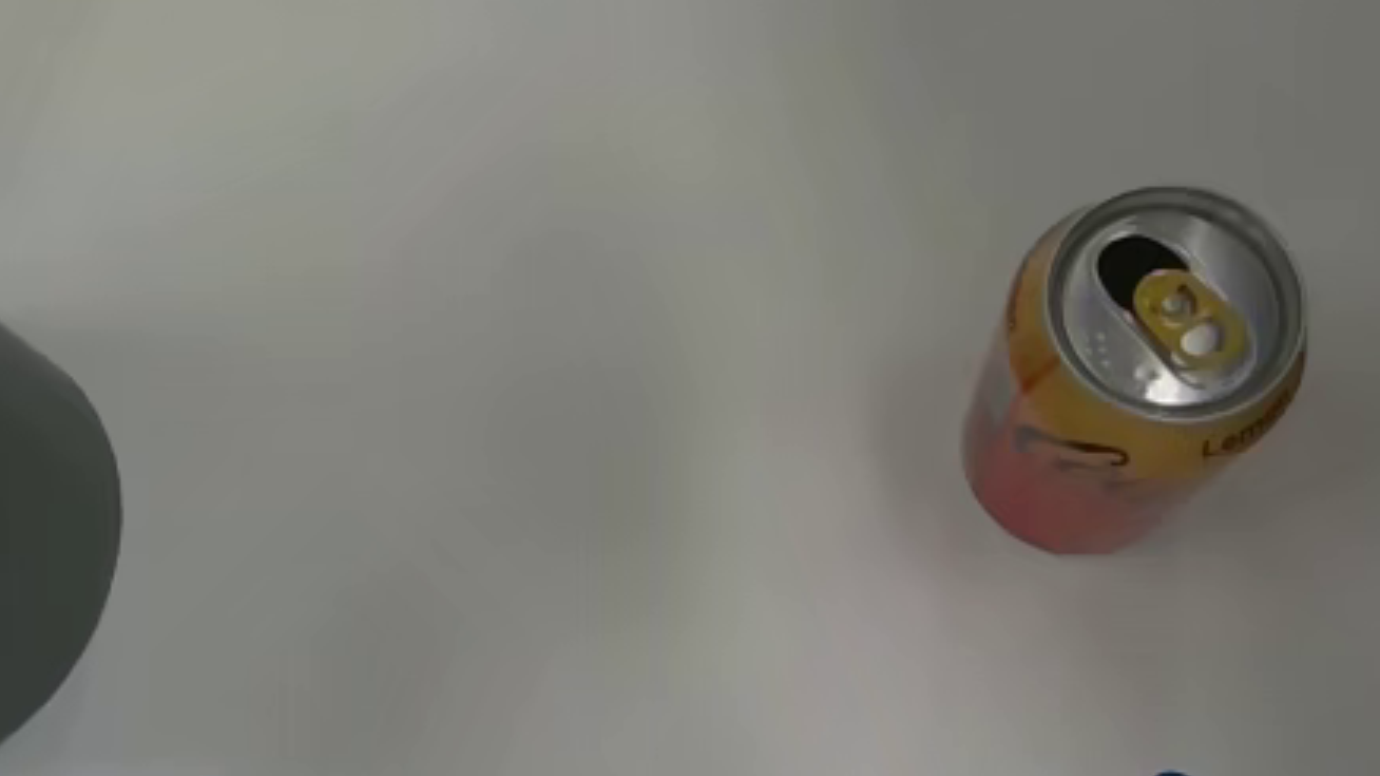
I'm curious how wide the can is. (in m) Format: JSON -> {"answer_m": 0.063}
